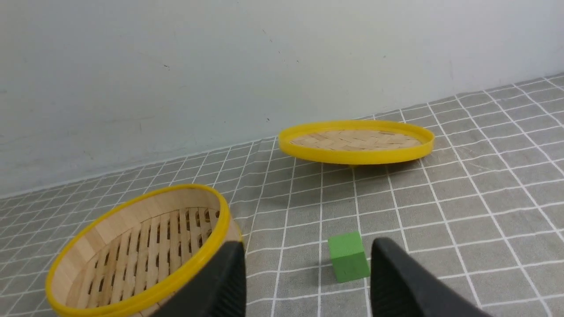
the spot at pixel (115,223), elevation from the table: 5 cm
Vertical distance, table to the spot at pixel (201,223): 3 cm
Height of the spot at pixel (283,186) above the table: 0 cm
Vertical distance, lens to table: 31 cm
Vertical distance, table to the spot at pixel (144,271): 3 cm
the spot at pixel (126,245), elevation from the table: 3 cm
